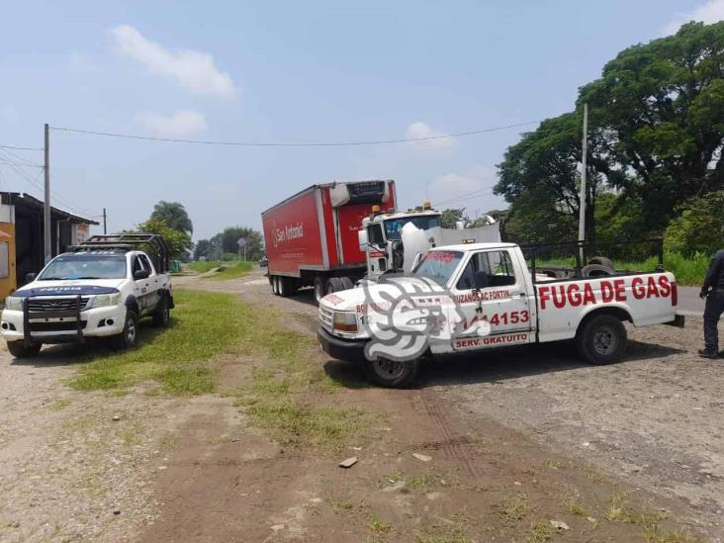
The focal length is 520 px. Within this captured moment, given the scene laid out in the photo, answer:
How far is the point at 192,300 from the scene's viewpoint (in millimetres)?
18438

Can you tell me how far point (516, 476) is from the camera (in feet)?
13.1

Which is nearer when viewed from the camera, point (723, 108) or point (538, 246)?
point (538, 246)

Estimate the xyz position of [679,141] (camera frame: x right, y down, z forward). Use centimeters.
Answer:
(1706, -695, 2805)

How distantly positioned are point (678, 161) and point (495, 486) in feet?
107

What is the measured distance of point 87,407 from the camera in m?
5.77

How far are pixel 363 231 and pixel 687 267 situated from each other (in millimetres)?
14121

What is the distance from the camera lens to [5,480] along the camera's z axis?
395 centimetres

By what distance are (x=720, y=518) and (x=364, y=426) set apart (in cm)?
286

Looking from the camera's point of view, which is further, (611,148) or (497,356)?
(611,148)

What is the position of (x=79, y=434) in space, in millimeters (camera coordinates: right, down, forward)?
(-2652, 1533, 4910)

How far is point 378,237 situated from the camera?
13.1 m

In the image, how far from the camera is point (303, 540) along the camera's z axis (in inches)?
122

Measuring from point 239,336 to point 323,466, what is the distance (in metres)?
6.38

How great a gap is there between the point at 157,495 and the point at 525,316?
4.96 m

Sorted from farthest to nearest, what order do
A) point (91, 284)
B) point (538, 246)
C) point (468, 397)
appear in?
1. point (91, 284)
2. point (538, 246)
3. point (468, 397)

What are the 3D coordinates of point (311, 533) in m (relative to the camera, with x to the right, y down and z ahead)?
(-0.31, 1.60, 3.19)

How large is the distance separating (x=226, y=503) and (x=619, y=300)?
235 inches

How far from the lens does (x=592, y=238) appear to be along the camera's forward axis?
38.2 metres

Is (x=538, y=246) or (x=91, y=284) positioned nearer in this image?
(x=538, y=246)

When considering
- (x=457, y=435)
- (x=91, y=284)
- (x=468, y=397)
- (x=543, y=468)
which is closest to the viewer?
(x=543, y=468)

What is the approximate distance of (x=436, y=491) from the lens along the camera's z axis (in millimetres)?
3746

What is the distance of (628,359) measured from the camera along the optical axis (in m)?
7.59
